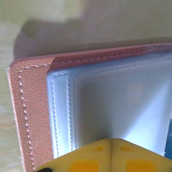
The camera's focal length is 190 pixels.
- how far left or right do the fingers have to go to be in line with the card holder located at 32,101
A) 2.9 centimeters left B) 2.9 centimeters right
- A)
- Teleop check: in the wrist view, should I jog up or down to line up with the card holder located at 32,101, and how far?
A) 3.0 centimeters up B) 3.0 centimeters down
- A)
